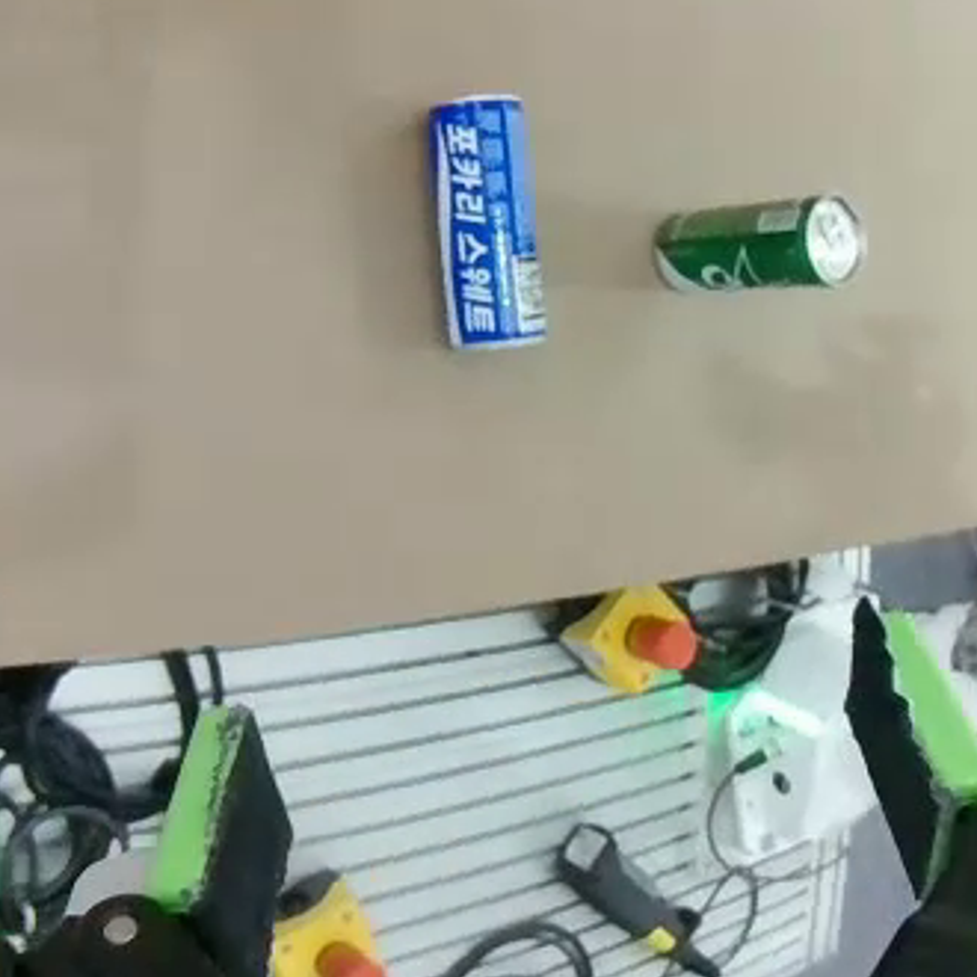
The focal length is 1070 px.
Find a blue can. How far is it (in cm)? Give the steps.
Position in the image: (478, 137)
Endpoints: (474, 96), (498, 343)
Size in the image = √((498 − 474)² + (343 − 96)²) = 248 px
Physical size ≈ 13.1 cm
Distance from the camera = focal length × physical size / size in the image = 1070 × 13.1 / 248 = 56.5 cm
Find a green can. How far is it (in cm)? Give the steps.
Position in the image: (789, 241)
Endpoints: (759, 201), (762, 284)
Size in the image = √((762 − 759)² + (284 − 201)²) = 83 px
Physical size ≈ 4.9 cm
Distance from the camera = focal length × physical size / size in the image = 1070 × 4.9 / 83 = 63.2 cm
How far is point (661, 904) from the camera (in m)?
0.858
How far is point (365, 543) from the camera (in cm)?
57.7
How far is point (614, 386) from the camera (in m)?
0.668
